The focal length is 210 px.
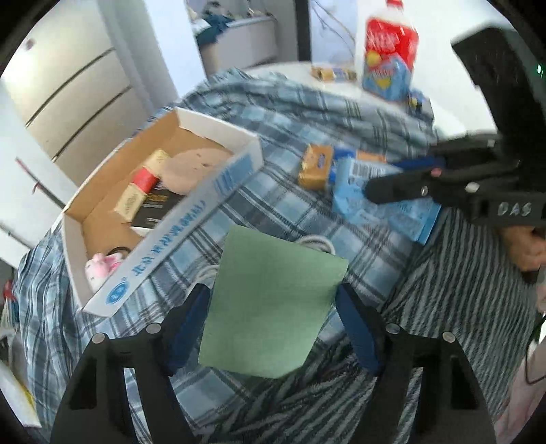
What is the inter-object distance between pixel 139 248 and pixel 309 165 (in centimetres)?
17.0

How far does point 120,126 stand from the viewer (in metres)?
0.722

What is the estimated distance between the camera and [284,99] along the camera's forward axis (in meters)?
0.252

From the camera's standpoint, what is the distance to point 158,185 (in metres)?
0.200

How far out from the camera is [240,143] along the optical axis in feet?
0.711

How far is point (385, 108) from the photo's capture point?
279mm

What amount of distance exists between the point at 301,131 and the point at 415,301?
23.0 centimetres

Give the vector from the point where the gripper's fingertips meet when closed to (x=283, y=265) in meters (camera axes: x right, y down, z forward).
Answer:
(0.006, -0.016, -0.020)

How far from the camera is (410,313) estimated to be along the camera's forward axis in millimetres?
111

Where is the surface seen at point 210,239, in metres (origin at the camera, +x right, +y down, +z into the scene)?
(-0.057, 0.008, 0.187)

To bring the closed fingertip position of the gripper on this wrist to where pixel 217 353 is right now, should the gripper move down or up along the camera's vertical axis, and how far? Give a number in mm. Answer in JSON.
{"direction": "down", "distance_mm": 41}

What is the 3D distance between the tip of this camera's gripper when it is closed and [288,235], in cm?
6.1

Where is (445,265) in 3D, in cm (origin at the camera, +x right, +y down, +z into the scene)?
(13.2, 2.7, 11.8)

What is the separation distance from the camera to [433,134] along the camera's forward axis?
237 millimetres

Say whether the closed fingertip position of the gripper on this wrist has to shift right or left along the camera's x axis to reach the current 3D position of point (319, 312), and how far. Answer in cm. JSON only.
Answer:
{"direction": "right", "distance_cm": 2.7}

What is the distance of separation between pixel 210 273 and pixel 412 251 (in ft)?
0.590

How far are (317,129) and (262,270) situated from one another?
8.46 inches

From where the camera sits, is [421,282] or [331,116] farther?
[331,116]

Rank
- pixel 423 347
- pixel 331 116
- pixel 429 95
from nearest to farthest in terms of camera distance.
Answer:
pixel 423 347 < pixel 331 116 < pixel 429 95

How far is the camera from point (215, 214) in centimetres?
20.0

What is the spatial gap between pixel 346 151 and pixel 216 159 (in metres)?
0.139

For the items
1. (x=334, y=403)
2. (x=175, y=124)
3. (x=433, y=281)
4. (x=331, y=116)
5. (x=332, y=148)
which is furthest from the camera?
(x=175, y=124)

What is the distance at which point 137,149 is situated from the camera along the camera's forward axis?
24.4cm

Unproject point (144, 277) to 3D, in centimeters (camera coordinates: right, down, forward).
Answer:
(-12.1, 4.4, 16.7)

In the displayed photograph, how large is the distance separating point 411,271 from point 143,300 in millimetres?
226

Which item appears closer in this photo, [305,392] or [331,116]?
[305,392]

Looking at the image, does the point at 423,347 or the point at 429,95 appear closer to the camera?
the point at 423,347
